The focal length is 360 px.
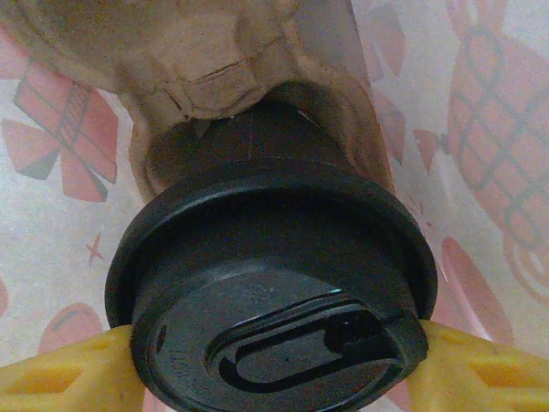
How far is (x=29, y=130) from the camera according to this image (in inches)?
4.64

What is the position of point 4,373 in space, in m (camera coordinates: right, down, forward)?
(-0.052, 0.032, 0.067)

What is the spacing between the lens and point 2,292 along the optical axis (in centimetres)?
9.8

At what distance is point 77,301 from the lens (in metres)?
0.115

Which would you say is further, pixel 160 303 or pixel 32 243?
pixel 32 243

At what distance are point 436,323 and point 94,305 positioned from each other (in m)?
0.106

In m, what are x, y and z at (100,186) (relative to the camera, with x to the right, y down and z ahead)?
(-0.069, -0.008, 0.139)

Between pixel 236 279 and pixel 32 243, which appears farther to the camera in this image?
pixel 32 243

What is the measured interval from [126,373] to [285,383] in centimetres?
3.7

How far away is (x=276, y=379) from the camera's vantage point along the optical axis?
8.7 centimetres

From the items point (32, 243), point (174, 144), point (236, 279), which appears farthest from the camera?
point (174, 144)

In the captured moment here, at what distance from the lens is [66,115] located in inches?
5.25

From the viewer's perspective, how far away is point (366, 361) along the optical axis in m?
0.077

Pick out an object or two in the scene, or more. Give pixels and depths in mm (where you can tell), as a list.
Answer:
- round black lid (269, 290): 69 mm
- bag (489, 125)
- brown cardboard carrier (216, 70): 123 mm

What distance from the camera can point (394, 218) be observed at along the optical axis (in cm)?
8.0

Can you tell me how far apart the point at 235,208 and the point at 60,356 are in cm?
4.8

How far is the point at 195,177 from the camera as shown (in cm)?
7.8

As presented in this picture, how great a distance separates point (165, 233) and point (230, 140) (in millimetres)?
45
